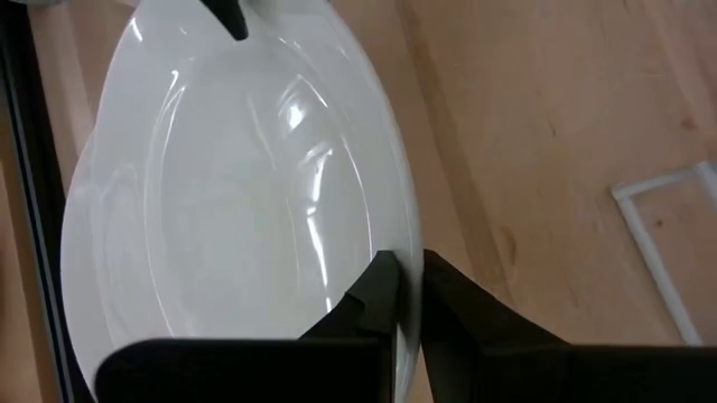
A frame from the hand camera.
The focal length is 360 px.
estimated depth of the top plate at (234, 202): 16 cm
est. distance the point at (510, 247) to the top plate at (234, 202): 13 cm
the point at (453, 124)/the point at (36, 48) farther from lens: The point at (36, 48)
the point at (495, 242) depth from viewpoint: 17 cm
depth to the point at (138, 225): 18 cm
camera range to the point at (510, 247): 17 cm
